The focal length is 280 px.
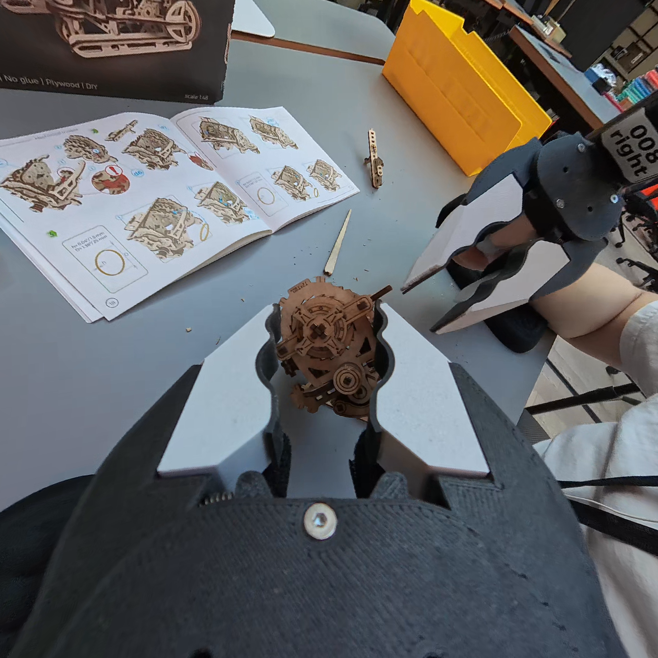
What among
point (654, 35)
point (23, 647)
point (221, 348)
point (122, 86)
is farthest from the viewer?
point (654, 35)

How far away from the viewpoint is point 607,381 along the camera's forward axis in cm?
201.6

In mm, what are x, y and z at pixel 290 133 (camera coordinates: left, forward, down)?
(45, 327, -232)

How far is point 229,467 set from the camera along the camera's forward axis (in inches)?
2.53

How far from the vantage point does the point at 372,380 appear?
13.7cm

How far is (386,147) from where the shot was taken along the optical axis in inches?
16.56

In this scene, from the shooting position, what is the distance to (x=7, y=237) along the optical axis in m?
0.17

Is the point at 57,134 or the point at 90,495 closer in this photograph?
the point at 90,495

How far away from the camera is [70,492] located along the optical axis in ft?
0.41

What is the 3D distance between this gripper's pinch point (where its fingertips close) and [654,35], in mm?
7747

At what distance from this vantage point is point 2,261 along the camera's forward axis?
16.0 cm

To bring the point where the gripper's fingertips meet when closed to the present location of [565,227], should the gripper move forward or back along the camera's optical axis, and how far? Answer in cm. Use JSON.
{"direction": "forward", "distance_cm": 2.9}

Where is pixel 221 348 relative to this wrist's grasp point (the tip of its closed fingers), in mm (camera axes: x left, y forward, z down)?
(38, -53, 21)

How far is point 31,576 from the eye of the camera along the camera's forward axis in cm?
10.9

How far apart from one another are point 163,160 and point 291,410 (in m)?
0.22

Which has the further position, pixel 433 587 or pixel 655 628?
pixel 655 628

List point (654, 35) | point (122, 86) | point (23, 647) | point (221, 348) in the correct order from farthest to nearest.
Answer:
1. point (654, 35)
2. point (122, 86)
3. point (221, 348)
4. point (23, 647)

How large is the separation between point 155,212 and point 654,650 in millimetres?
423

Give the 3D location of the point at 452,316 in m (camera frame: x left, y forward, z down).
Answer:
(-0.078, 0.175, -0.008)

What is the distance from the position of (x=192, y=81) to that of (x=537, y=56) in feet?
5.59

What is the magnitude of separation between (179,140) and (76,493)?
265mm

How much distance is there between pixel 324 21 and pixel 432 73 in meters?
0.23

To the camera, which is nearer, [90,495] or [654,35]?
[90,495]

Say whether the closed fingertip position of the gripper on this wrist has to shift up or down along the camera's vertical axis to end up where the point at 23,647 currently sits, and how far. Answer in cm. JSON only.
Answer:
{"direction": "down", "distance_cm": 6.1}

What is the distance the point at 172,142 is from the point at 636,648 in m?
0.48

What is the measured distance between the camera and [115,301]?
174 millimetres

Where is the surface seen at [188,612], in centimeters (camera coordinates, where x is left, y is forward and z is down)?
(2.1, 4.0, 4.2)
